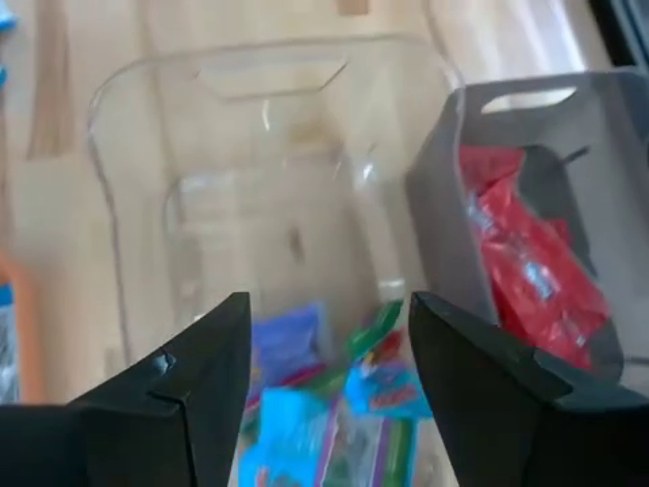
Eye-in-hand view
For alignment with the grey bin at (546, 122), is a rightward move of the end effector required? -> yep
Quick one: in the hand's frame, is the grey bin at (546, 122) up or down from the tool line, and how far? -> up by 2.8 centimetres
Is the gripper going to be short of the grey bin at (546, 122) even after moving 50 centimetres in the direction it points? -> nope
